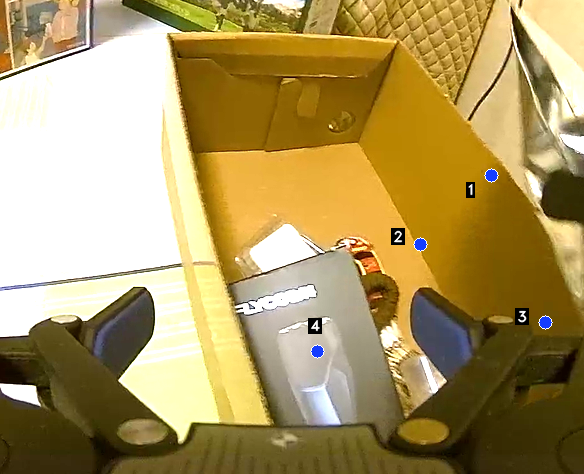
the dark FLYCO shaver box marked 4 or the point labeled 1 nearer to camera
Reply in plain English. Going with the dark FLYCO shaver box marked 4.
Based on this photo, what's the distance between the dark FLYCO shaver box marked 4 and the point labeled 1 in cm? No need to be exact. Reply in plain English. Best guess: 19 cm.
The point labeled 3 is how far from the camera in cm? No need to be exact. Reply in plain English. It's about 29 cm away.
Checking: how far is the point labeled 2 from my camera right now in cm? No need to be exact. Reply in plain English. Its depth is about 42 cm.
